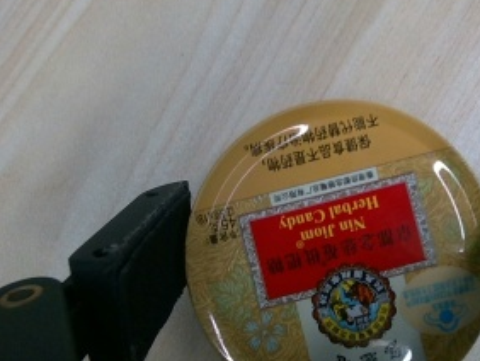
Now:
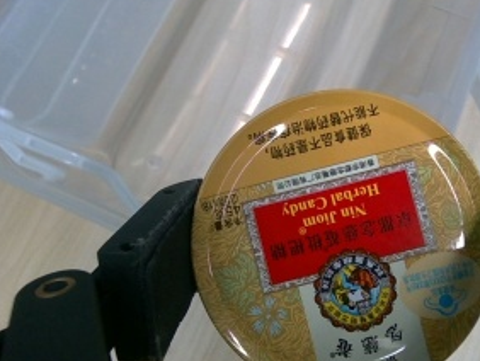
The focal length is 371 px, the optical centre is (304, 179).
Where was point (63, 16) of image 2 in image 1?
out of view
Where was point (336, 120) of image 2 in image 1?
moved
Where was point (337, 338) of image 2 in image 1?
moved
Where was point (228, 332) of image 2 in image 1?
moved
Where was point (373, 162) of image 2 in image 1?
moved
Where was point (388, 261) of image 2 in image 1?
moved
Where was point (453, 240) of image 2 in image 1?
moved
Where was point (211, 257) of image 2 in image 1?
moved
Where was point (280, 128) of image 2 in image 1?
moved
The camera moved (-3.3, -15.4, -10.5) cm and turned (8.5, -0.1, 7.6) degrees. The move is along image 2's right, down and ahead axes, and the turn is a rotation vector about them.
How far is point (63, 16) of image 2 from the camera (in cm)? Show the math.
Same point in image 1: out of view, so can't triangulate
Depth by eye ≈ 27.5 cm
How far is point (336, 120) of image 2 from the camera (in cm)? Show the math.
Same point in image 1: it moved, so can't triangulate
Depth by eye ≈ 8.1 cm
